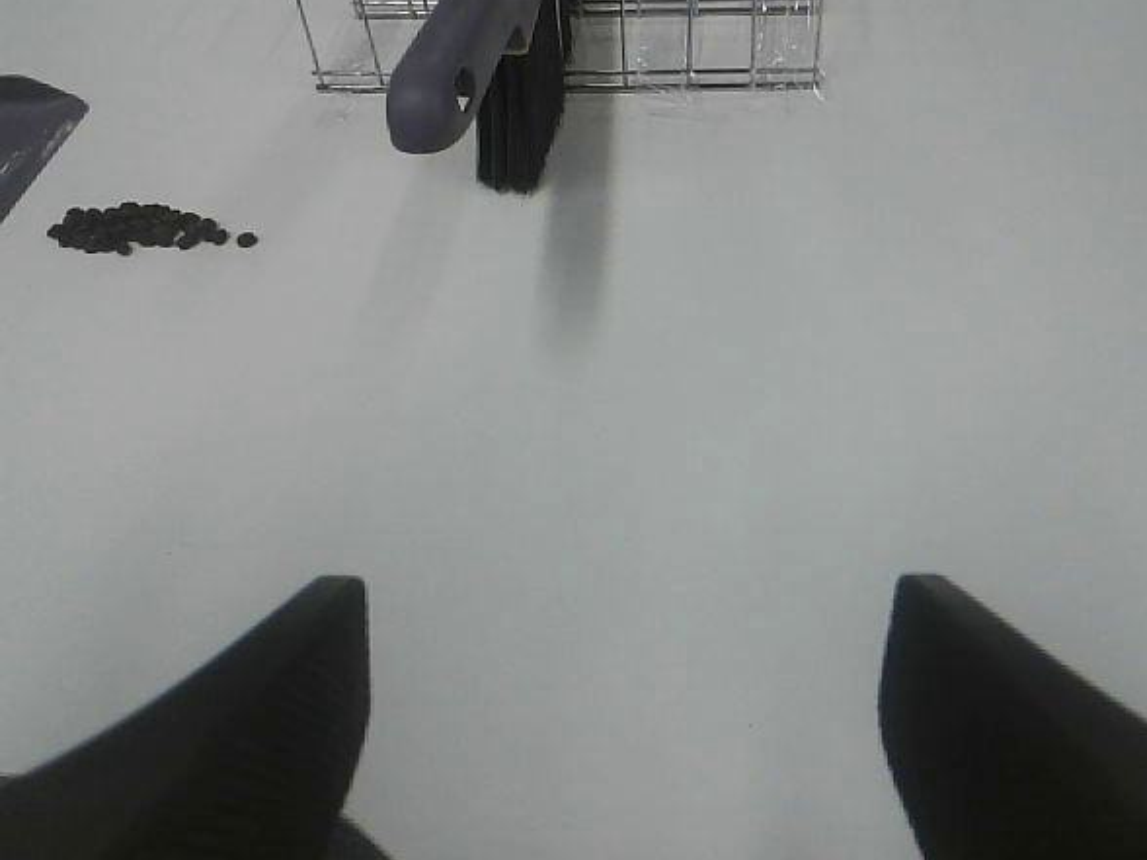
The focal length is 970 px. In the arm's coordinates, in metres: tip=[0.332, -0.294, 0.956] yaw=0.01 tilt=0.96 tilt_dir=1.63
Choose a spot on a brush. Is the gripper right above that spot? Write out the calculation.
Brush: pixel (488, 47)
Where the gripper would land: below the picture
Offset right in the picture ≈ -0.056 m
Offset up in the picture ≈ 0.286 m
Picture right, in the arm's axes = (cos(yaw), sin(yaw)) = (cos(0.01), sin(0.01)) = (1.000, 0.010)
Picture up, in the arm's axes = (-sin(yaw), cos(yaw)) = (-0.010, 1.000)
Move = offset right × picture right + offset up × picture up = -0.056 × (1.000, 0.010) + 0.286 × (-0.010, 1.000) = (-0.059, 0.285) m
New position = tip + move = (0.332, -0.294) + (-0.059, 0.285) = (0.273, -0.009) m
Length of the move = √((-0.059)² + 0.285²) = 0.291 m
Lined up (within 0.02 m)? 0.291 ≥ 0.02, so no
